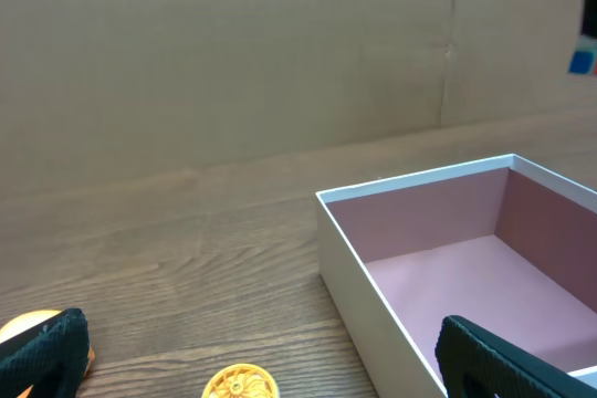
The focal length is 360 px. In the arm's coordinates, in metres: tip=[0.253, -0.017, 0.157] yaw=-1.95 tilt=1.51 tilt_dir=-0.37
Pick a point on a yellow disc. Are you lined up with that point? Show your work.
Yellow disc: at (243, 380)
Where the gripper would land if lowered straight down: below the picture
Offset right in the picture ≈ -0.029 m
Offset up in the picture ≈ 0.082 m
Picture right, in the arm's axes = (cos(yaw), sin(yaw)) = (cos(-1.95), sin(-1.95)) = (-0.370, -0.929)
Picture up, in the arm's axes = (-sin(yaw), cos(yaw)) = (0.929, -0.370)
Move = offset right × picture right + offset up × picture up = -0.029 × (-0.370, -0.929) + 0.082 × (0.929, -0.370) = (0.087, -0.003) m
New position = tip + move = (0.253, -0.017) + (0.087, -0.003) = (0.340, -0.020) m
Length of the move = √(0.087² + (-0.003)²) = 0.087 m
Lined up (within 0.02 m)? 0.087 ≥ 0.02, so no
